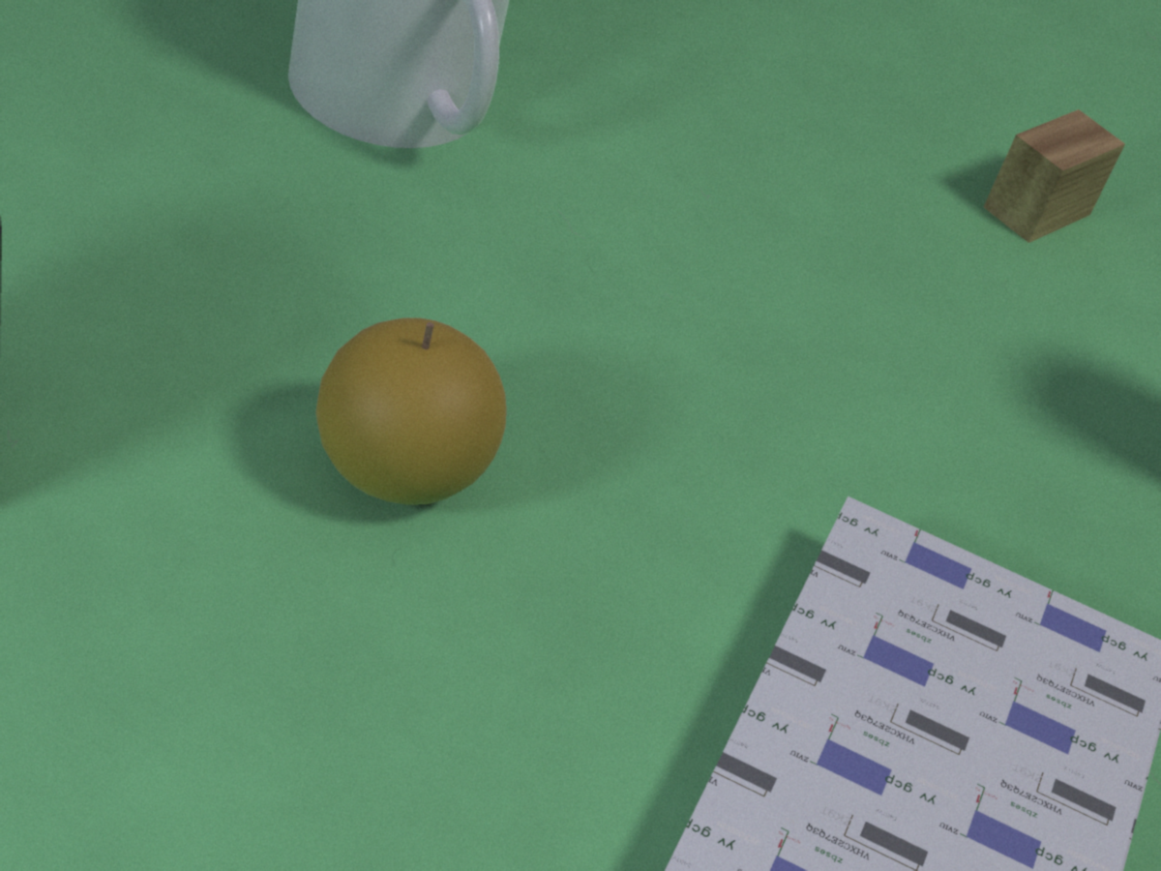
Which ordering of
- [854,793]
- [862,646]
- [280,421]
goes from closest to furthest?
[854,793] < [862,646] < [280,421]

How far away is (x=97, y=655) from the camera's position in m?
0.62

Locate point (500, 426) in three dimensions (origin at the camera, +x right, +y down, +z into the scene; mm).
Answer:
(-27, -3, 682)

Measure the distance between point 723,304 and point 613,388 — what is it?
0.255 feet

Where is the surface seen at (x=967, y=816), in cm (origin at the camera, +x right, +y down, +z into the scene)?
(12.1, 12.0, 62.2)

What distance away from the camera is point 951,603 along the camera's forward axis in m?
0.69

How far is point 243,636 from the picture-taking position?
64.3 centimetres

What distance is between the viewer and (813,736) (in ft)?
2.07

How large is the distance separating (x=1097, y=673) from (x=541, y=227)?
11.69 inches

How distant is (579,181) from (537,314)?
0.307 feet

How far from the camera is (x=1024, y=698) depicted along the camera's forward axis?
663 millimetres

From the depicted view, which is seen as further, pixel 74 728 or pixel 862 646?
pixel 862 646

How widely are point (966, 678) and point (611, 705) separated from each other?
0.12 m

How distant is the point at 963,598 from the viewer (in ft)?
2.27

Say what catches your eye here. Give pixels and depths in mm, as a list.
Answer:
- mug (397, 67): 818 mm

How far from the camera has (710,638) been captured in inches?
27.00

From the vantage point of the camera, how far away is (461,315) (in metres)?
0.78

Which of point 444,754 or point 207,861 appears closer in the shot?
point 207,861
